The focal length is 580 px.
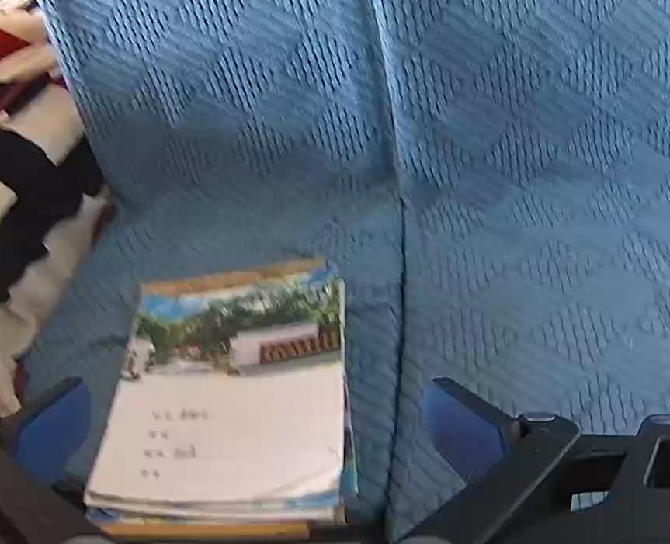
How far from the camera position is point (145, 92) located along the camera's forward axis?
1.854 ft

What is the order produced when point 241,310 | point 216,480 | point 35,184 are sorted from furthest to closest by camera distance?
point 35,184, point 241,310, point 216,480

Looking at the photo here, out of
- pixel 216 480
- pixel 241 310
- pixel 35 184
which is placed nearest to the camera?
pixel 216 480

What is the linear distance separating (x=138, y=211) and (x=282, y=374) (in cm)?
34.3

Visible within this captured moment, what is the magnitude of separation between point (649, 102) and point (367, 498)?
43.3 cm

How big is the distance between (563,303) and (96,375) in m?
0.397

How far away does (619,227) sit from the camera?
48.7 cm

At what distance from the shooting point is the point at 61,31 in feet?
1.709

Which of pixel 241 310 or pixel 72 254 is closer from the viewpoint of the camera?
pixel 241 310

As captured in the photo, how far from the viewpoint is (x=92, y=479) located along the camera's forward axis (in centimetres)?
33.8

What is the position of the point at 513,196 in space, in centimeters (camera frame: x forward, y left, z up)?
(54.2, -17.5, 7.2)

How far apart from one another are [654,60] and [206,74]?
0.440 meters

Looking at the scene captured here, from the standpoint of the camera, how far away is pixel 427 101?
1.640ft

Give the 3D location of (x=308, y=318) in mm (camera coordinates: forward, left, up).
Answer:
(419, 19, -34)

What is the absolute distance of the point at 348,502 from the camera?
0.353 meters

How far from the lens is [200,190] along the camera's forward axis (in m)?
0.628

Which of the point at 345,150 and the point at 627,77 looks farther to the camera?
the point at 345,150

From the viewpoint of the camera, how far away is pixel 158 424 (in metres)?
0.368

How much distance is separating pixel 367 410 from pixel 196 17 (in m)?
0.391

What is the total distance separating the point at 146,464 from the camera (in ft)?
1.133

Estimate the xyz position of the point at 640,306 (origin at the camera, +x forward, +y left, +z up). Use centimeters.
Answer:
(42.1, -24.9, -3.0)

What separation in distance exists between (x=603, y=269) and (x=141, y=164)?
49.4 centimetres

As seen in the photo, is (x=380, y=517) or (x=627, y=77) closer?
(x=380, y=517)
